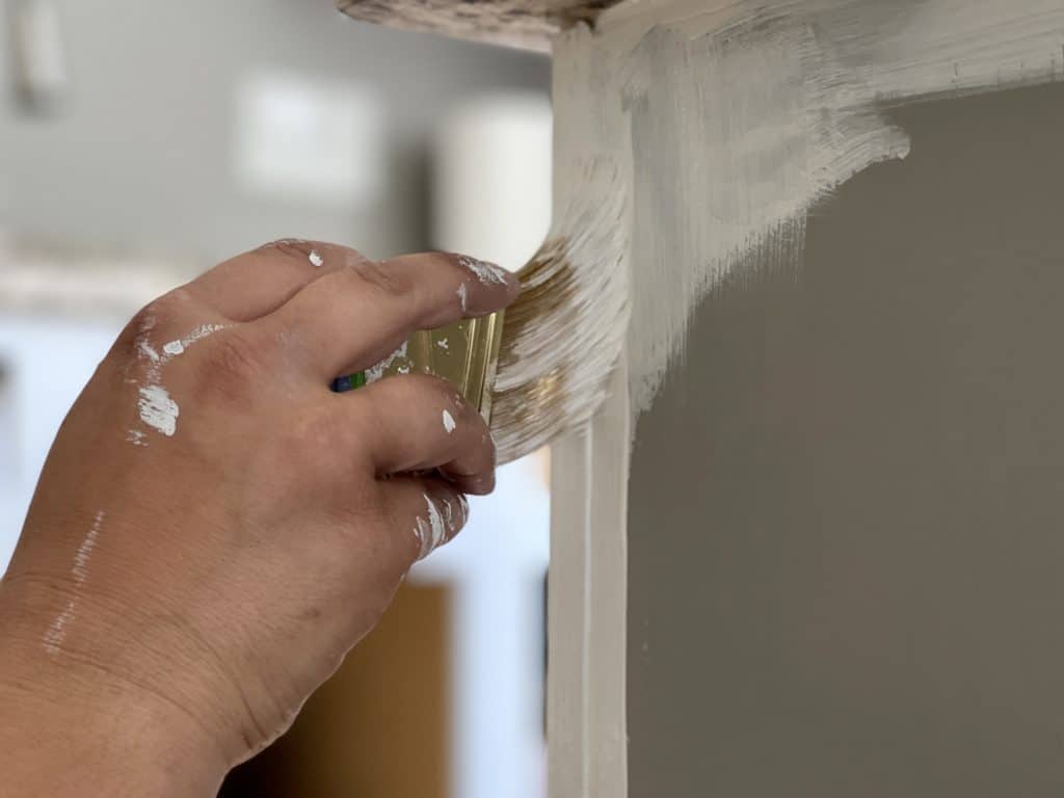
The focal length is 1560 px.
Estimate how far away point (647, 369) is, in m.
0.424
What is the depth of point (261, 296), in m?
0.383
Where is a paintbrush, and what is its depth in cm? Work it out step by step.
Position in the image: (539, 329)
Opposite edges: (478, 408), (622, 193)
Size in the image = sqrt((622 - 478)^2 + (408 - 193)^2) = 259 px
Real size: about 7.2 cm
Distance from the camera = focal length * real size / size in the image = 1560 * 7.2 / 259 = 43.4 cm
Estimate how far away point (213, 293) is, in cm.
38.2
